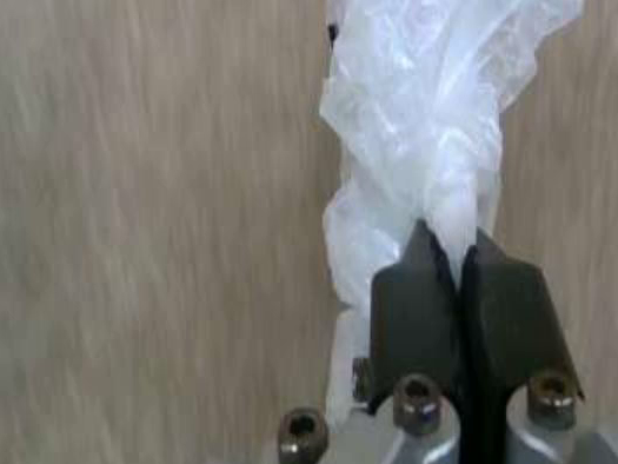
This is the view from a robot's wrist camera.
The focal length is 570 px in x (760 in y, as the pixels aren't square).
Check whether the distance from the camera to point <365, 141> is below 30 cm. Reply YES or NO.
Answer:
YES
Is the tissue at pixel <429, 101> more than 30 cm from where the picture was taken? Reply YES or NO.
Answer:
NO
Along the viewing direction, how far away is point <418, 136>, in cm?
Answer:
13.5 cm
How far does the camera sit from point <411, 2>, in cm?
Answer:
13.7 cm
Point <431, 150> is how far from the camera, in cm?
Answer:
13.3 cm
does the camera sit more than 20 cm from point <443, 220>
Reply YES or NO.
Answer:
NO
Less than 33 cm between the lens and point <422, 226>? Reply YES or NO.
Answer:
YES
